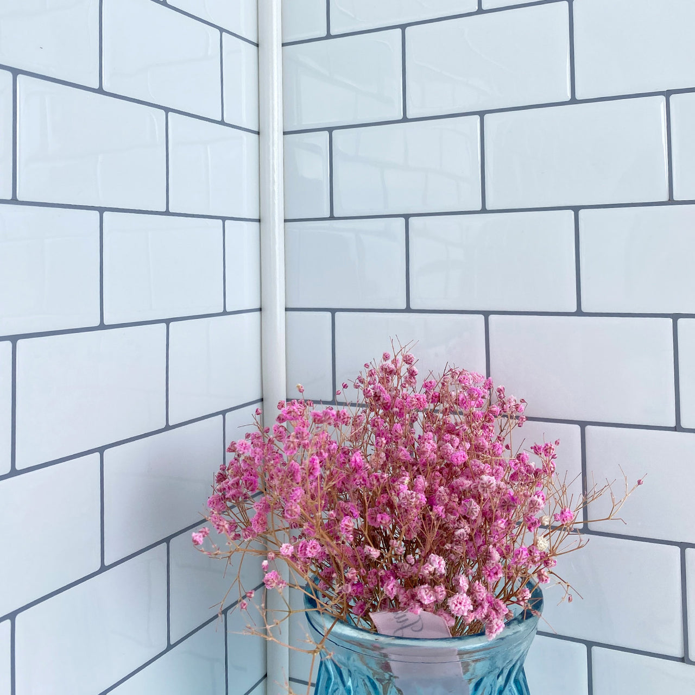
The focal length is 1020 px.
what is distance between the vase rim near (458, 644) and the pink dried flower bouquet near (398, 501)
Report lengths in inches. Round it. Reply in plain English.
I'd say 3 inches.
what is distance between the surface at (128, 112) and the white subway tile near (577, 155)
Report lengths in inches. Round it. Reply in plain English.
I'd say 11 inches.
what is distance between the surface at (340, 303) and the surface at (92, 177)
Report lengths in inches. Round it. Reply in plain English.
I'd say 8 inches.
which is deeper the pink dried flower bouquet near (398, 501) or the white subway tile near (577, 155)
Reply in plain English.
The white subway tile, I'd say.
